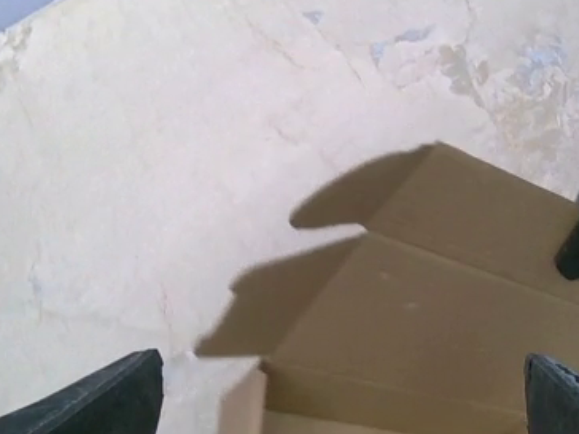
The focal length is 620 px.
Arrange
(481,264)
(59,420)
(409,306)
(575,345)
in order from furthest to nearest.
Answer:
(575,345)
(409,306)
(481,264)
(59,420)

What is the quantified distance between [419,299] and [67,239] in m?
0.323

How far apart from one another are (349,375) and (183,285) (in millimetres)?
198

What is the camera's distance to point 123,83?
562 mm

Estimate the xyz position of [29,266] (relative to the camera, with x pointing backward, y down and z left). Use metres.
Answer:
(-0.484, 0.037, 0.190)

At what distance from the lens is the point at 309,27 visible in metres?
0.580

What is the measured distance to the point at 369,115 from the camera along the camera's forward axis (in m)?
0.529

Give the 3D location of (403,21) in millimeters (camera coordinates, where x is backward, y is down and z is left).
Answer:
(-578, -181, -106)

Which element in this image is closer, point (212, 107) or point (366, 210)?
point (366, 210)

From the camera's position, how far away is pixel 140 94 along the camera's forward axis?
55.5cm

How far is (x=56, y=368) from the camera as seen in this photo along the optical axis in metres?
0.445

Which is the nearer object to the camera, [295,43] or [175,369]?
[175,369]

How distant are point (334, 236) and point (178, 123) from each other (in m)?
0.167

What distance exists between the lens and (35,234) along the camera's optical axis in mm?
497

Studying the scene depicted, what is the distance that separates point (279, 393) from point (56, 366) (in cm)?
20.4

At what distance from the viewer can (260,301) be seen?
0.248m

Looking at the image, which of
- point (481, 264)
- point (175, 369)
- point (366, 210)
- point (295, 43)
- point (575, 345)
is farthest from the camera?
point (295, 43)

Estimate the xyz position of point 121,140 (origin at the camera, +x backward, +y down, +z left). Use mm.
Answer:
(-533, -61, 135)

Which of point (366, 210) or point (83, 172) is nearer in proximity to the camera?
point (366, 210)

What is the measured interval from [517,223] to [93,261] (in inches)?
13.71

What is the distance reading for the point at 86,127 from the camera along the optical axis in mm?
542

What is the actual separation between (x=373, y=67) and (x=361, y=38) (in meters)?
0.034

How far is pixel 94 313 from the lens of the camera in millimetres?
462
